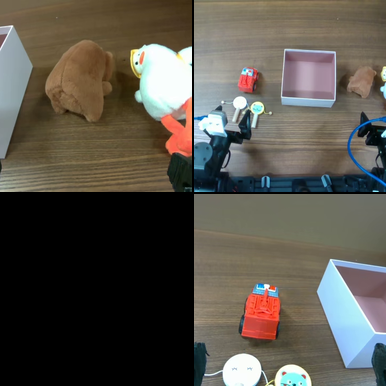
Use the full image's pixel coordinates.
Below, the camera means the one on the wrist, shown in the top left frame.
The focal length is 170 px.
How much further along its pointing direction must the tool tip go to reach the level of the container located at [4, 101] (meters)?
0.144
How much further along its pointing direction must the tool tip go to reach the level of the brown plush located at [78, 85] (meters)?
0.125
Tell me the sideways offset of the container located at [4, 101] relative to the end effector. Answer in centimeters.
11.8 left
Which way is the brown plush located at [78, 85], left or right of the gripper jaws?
left
